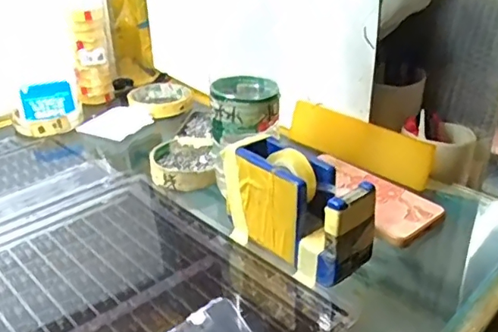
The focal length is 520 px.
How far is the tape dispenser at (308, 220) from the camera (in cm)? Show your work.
Opposite edges: (226, 206), (375, 206)
Real size ≈ 12.5 cm
Size in pixels = 375 − 226 = 149 px
Distance from the camera = focal length × real size ÷ size in pixels = 520 × 12.5 ÷ 149 = 43.6 cm
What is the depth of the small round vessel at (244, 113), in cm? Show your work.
Opposite edges: (212, 109), (279, 109)
Real size ≈ 6.4 cm
Size in pixels = 279 − 212 = 67 px
Distance from the camera = focal length × real size ÷ size in pixels = 520 × 6.4 ÷ 67 = 49.7 cm
